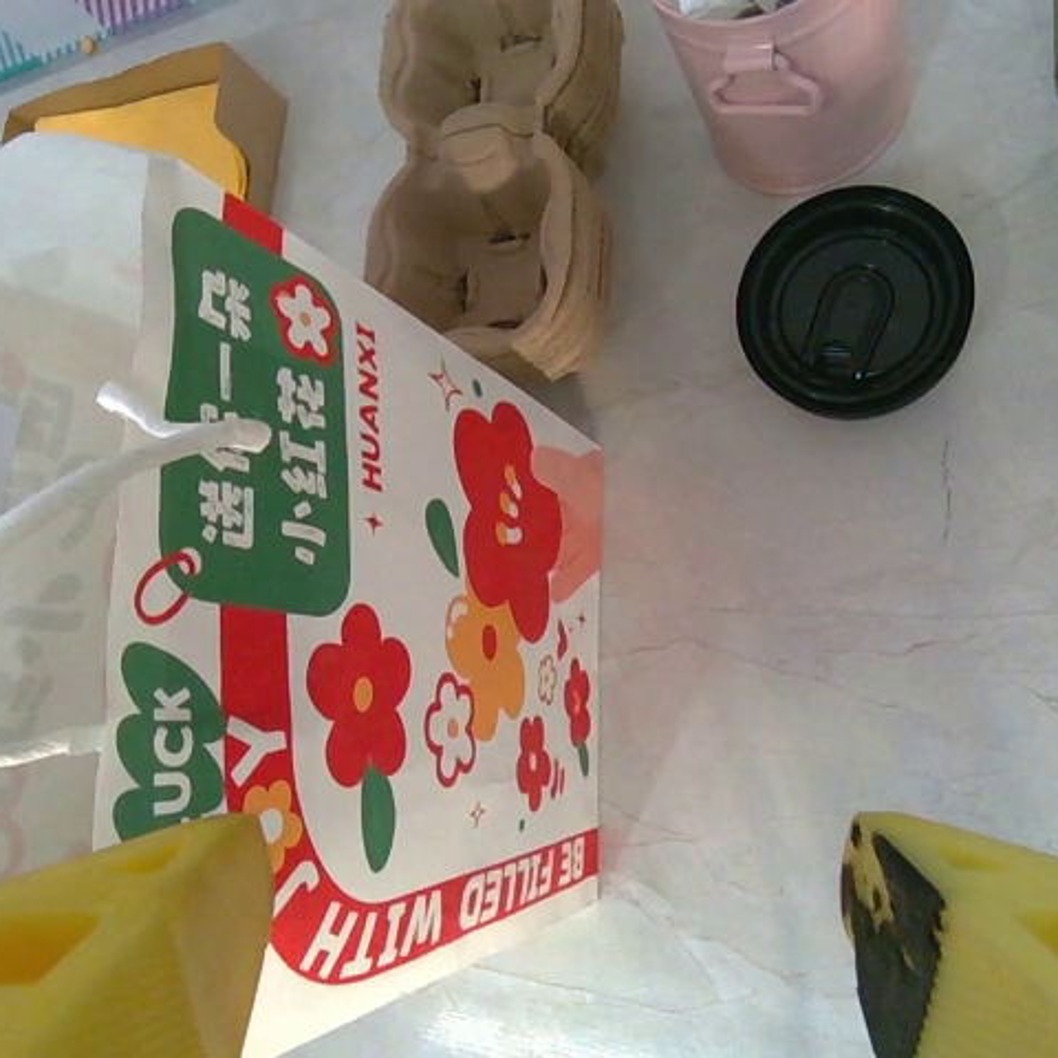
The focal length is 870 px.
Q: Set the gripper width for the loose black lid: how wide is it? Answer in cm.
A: 9.0 centimeters
